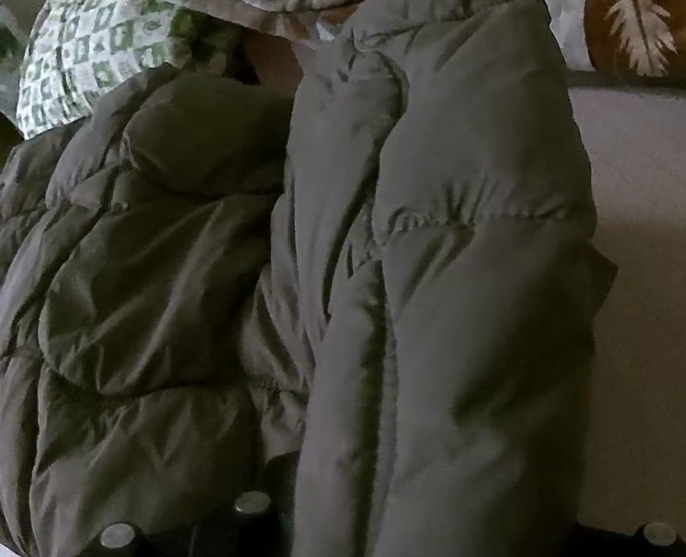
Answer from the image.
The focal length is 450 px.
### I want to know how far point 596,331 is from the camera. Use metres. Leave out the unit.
0.261

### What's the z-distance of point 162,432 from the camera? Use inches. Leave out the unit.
4.6

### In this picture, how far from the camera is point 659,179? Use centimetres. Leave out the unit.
29.1

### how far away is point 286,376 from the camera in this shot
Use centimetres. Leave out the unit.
12.2

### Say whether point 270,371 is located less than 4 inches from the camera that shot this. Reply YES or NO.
NO.

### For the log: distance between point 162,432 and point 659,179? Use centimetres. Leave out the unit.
37.0

